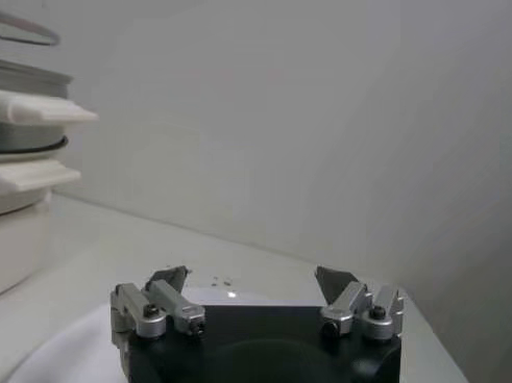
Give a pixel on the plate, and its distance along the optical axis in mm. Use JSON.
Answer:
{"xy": [66, 349], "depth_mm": 259}

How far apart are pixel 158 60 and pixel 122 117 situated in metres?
0.12

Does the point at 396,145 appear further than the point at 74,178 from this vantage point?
Yes

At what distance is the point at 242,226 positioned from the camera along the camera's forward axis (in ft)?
1.98

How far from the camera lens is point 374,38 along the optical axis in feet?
1.71

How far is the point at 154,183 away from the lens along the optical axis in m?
0.61

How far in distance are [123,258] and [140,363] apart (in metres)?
0.36

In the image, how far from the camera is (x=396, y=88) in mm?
532

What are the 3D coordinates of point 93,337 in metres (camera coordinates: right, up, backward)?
(-0.137, -0.123, -0.281)

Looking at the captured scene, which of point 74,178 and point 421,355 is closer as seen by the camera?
point 74,178

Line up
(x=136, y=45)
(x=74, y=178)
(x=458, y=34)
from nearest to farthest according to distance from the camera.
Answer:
(x=74, y=178) → (x=458, y=34) → (x=136, y=45)

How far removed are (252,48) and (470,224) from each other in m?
0.44

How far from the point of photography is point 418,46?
51.8cm

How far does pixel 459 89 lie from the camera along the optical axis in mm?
522

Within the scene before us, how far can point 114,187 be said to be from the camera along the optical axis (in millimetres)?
617

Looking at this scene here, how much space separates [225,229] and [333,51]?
0.34 metres

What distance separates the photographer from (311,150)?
565 mm

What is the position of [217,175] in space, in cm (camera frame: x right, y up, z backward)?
(-6.7, 2.8, -59.0)
